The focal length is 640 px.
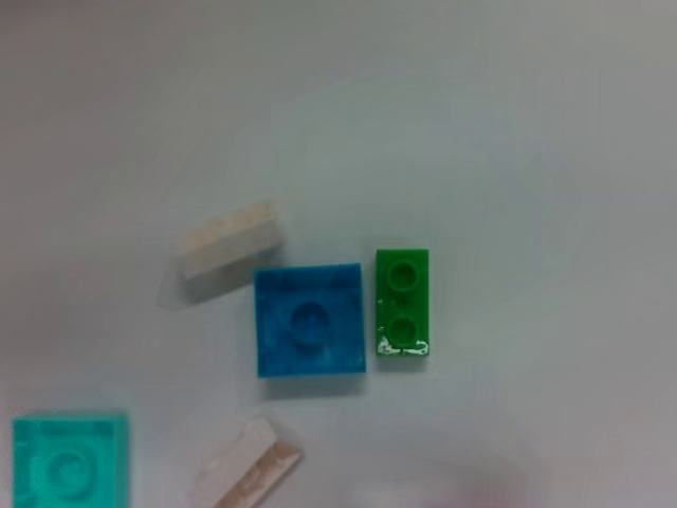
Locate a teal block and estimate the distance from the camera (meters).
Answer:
(70, 460), 0.191 meters

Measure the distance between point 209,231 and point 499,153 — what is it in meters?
0.09

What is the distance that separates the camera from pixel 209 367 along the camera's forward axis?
7.83 inches

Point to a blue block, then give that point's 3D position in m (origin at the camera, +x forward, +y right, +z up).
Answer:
(309, 321), at (0.190, -0.007, -0.019)

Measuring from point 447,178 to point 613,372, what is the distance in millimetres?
75

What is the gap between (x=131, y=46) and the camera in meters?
0.20

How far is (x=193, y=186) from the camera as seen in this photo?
0.660 ft

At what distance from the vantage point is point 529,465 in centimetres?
19.2

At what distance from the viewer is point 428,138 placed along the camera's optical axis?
0.645 ft

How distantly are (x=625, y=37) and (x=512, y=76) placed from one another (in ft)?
0.11

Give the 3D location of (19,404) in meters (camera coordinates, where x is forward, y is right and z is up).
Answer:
(0.203, -0.097, -0.046)

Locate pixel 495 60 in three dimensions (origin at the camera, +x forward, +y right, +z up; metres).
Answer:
(0.196, 0.049, 0.060)

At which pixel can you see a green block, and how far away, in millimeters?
(402, 302), 187 millimeters

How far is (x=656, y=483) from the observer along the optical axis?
0.19m

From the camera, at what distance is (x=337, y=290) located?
0.623 ft

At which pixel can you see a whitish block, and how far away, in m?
[227,241], 0.186 m

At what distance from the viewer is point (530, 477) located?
0.19m

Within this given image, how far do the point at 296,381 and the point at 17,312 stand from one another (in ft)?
0.30
